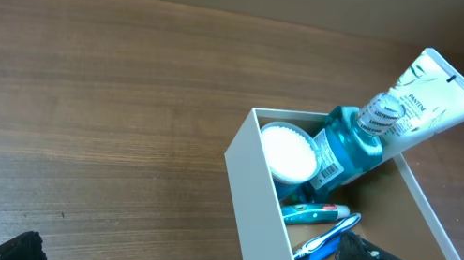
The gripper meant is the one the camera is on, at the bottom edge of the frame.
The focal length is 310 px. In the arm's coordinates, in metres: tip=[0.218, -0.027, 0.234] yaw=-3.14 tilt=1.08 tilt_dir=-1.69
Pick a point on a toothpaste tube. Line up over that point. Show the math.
Toothpaste tube: pixel (441, 100)
Going straight down, the gripper lands: below the picture
Error right in the picture: about 0.262 m
Error up in the picture: about 0.174 m
Picture right, in the arm's axes = (cos(yaw), sin(yaw)) = (cos(-3.14), sin(-3.14)) = (-1.000, -0.002)
Picture up, in the arm's axes = (-sin(yaw), cos(yaw)) = (0.002, -1.000)
Move = error right * picture right + error up * picture up = 0.262 * (-1.000, -0.002) + 0.174 * (0.002, -1.000) = (-0.262, -0.175) m
New position = tip + move = (0.218, -0.027) + (-0.262, -0.175) = (-0.044, -0.202) m
Distance to move = sqrt((-0.262)^2 + (-0.175)^2) = 0.315 m
Lined up already (within 0.02 m)? 0.315 >= 0.02, so no
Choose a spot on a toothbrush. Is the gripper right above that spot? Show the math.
Toothbrush: pixel (350, 222)
Going straight down, the gripper lands: below the picture
Error right in the picture: about 0.257 m
Error up in the picture: about 0.110 m
Picture right, in the arm's axes = (cos(yaw), sin(yaw)) = (cos(-3.14), sin(-3.14)) = (-1.000, -0.002)
Picture up, in the arm's axes = (-sin(yaw), cos(yaw)) = (0.002, -1.000)
Move = error right * picture right + error up * picture up = 0.257 * (-1.000, -0.002) + 0.110 * (0.002, -1.000) = (-0.257, -0.111) m
New position = tip + move = (0.218, -0.027) + (-0.257, -0.111) = (-0.039, -0.138) m
Distance to move = sqrt((-0.257)^2 + (-0.111)^2) = 0.280 m
Lined up (within 0.02 m)? 0.280 >= 0.02, so no
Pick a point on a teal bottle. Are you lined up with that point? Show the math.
Teal bottle: pixel (347, 139)
Going straight down, the gripper lands: below the picture
Error right in the picture: about 0.199 m
Error up in the picture: about 0.161 m
Picture right, in the arm's axes = (cos(yaw), sin(yaw)) = (cos(-3.14), sin(-3.14)) = (-1.000, -0.002)
Picture up, in the arm's axes = (-sin(yaw), cos(yaw)) = (0.002, -1.000)
Move = error right * picture right + error up * picture up = 0.199 * (-1.000, -0.002) + 0.161 * (0.002, -1.000) = (-0.199, -0.161) m
New position = tip + move = (0.218, -0.027) + (-0.199, -0.161) = (0.019, -0.188) m
Distance to move = sqrt((-0.199)^2 + (-0.161)^2) = 0.256 m
Lined up (within 0.02 m)? 0.256 >= 0.02, so no
